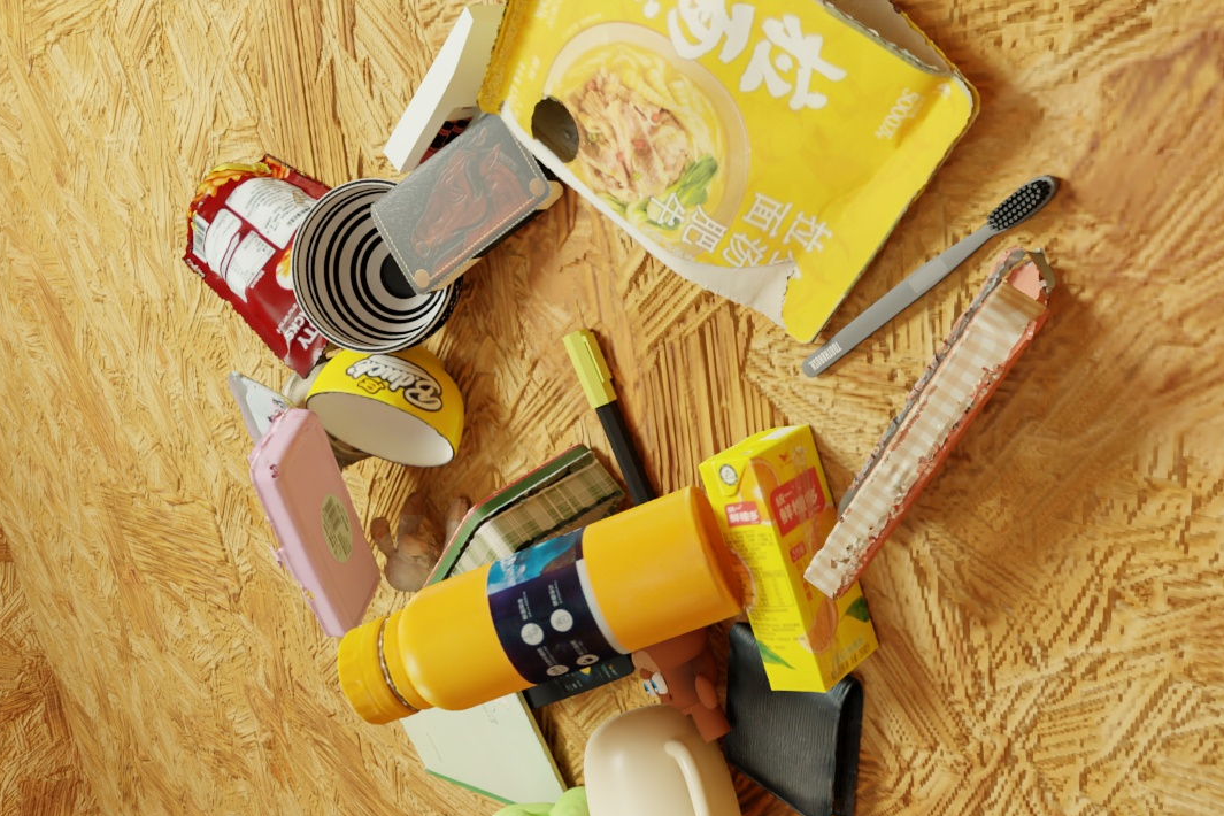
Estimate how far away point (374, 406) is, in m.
0.767
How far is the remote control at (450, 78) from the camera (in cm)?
66.2
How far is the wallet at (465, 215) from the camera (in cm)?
67.7
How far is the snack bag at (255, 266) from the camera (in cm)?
84.7
